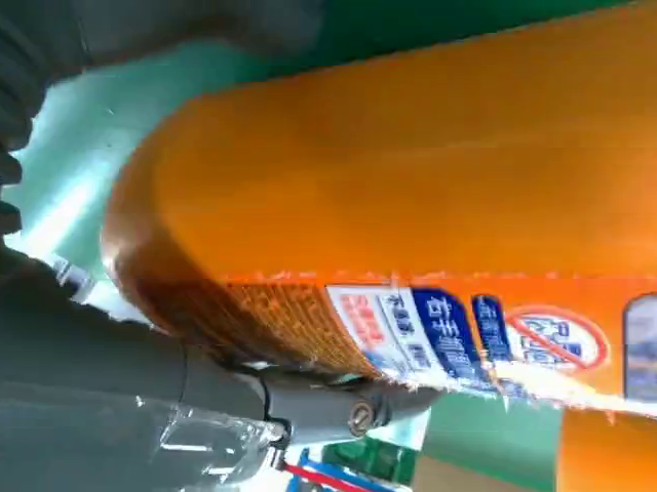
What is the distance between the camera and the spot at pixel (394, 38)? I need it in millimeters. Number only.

104

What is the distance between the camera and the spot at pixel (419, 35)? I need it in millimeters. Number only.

102

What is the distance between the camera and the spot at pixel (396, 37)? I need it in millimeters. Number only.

104

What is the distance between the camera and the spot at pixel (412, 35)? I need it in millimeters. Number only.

102

